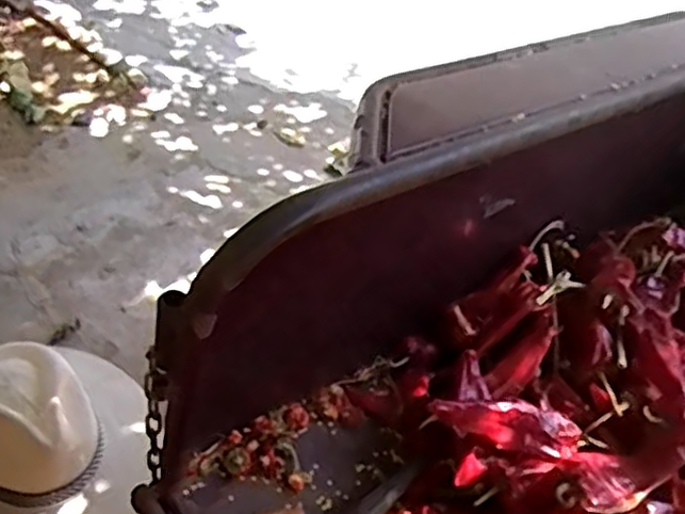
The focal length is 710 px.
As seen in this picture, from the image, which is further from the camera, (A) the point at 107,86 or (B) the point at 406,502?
(A) the point at 107,86

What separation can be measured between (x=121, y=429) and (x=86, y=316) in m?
0.239

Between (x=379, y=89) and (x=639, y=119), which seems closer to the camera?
(x=379, y=89)

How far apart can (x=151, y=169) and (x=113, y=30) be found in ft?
1.939

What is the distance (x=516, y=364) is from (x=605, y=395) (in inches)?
2.43

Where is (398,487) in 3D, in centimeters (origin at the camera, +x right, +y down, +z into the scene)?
(3.8, 16.0, 48.8)

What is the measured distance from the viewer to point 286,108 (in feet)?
5.819

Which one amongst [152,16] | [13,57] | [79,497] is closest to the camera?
[79,497]

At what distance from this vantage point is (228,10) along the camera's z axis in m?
2.185

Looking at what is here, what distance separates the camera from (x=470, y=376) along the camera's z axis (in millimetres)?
520

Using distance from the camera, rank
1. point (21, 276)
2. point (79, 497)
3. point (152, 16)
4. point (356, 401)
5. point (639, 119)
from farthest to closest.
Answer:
point (152, 16), point (21, 276), point (79, 497), point (639, 119), point (356, 401)

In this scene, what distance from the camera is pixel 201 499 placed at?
47.4 centimetres

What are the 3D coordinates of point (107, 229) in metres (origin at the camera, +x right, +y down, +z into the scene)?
(-0.423, -0.049, 1.245)

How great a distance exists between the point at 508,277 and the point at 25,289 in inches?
30.82

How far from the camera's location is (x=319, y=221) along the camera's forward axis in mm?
388

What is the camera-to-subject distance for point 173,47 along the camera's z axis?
197.0 cm

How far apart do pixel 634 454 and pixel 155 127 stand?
4.344 ft

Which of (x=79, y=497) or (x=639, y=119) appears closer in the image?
(x=639, y=119)

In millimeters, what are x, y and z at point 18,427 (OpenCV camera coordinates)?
(-374, 195, 771)

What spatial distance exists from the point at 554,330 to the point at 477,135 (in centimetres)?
16.3

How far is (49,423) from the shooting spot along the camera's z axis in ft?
2.546

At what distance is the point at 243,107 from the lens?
5.804ft

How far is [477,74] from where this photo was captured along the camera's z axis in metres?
0.547
